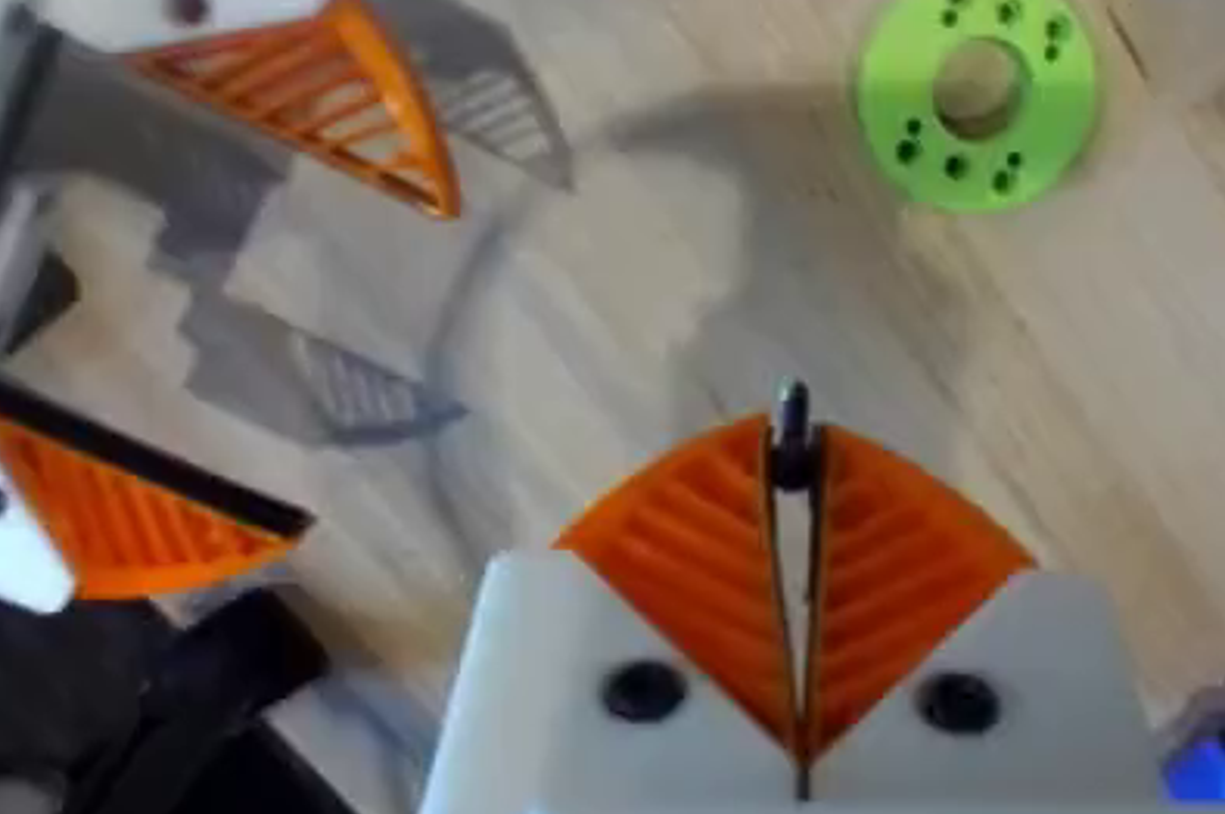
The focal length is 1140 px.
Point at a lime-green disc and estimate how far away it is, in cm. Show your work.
Position in the image: (962, 169)
Edges: (856, 86), (1099, 86)
Size in pixels = 1099 - 856 = 243 px
Real size: about 9.0 cm
Depth = focal length * real size / size in pixels = 1140 * 9.0 / 243 = 42.2 cm
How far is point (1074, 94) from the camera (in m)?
0.418
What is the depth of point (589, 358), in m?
0.452
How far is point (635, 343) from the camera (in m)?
0.452
